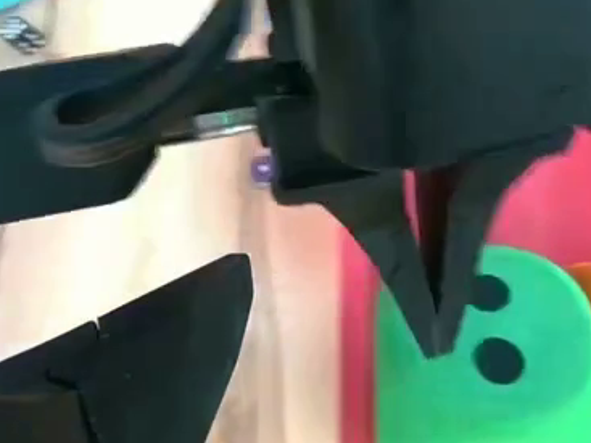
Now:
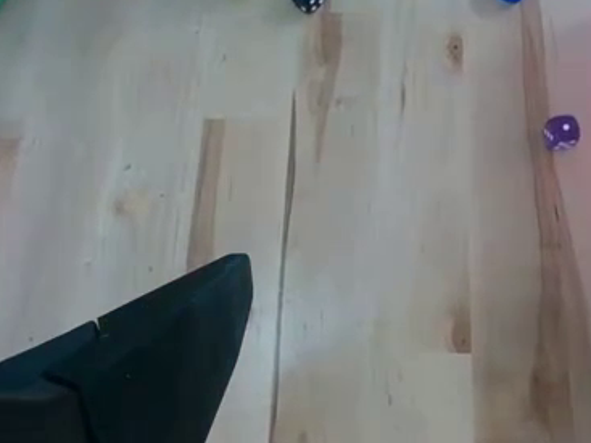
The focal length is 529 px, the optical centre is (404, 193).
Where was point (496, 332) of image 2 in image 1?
hidden
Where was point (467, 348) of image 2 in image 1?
hidden
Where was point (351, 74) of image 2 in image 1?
hidden
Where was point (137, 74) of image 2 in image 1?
out of view
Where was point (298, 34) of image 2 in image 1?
hidden
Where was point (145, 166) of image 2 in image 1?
out of view
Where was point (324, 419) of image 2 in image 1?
out of view
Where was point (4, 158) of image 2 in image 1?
out of view
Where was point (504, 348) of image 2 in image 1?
hidden
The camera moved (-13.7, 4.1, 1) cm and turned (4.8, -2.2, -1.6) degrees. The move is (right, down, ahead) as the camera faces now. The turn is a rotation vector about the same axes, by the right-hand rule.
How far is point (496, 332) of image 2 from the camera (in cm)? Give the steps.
Match in image 1: hidden, so can't triangulate
Estimated depth ≈ 23.8 cm
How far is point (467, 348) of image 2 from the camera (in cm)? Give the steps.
Match in image 1: hidden, so can't triangulate
Estimated depth ≈ 23.5 cm
